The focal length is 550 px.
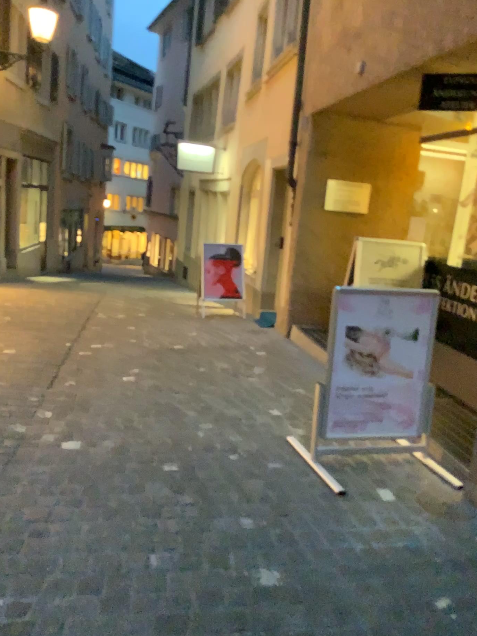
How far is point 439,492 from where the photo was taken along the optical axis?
2.84 metres

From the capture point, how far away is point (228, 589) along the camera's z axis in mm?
1996

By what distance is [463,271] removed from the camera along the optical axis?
4456mm

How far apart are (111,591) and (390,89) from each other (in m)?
3.99

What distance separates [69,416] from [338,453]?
5.56 feet

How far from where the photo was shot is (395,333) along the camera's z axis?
311cm

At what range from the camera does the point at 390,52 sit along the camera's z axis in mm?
3988

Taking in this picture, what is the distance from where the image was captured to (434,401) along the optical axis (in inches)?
164

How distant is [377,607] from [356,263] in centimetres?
334

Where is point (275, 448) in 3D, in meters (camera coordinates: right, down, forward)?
(0.22, 0.78, 3.26)

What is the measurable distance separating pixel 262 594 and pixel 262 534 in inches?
15.0

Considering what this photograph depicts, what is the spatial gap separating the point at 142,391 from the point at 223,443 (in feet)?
3.51

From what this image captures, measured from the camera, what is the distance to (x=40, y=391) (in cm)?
394

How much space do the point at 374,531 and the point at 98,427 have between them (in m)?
1.76

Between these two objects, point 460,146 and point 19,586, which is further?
point 460,146

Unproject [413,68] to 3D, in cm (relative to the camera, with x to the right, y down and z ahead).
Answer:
(121, -173, 373)

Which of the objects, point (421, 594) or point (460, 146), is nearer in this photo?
point (421, 594)

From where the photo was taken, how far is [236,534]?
7.69ft

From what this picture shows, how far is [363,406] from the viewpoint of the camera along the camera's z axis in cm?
314

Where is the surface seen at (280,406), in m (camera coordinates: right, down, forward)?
(0.31, 0.65, 3.98)

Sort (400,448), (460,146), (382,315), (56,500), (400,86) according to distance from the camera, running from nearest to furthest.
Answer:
(56,500), (382,315), (400,448), (400,86), (460,146)

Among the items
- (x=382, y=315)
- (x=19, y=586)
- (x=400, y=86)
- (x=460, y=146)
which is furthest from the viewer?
(x=460, y=146)
